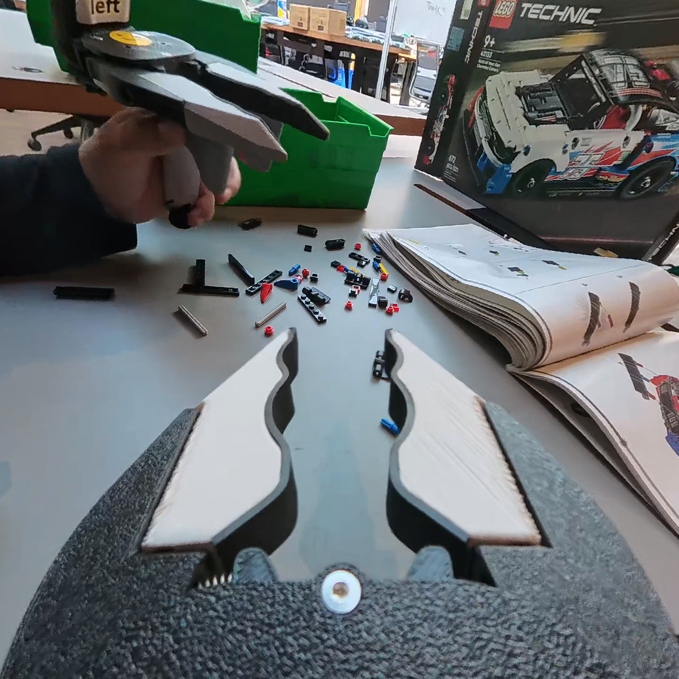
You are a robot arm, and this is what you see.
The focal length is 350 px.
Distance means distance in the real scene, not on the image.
(1) how far away is the spot at pixel 3,130 from the spot at pixel 211,449
Solution: 365.2 centimetres.
(2) From where this photo was taken, how far away is the spot at pixel 211,449?
Solution: 7.9 centimetres.
(3) From this vantage point, how far off is the spot at pixel 655,277?
Solution: 32.2 centimetres.
(4) Tell me how far into the scene the spot at pixel 121,593 sits, measured from the camera.
Solution: 5.2 centimetres.
(5) Does the camera see the spot at pixel 305,327 from a shorter distance than the spot at pixel 137,370? Return a boolean.
Solution: False
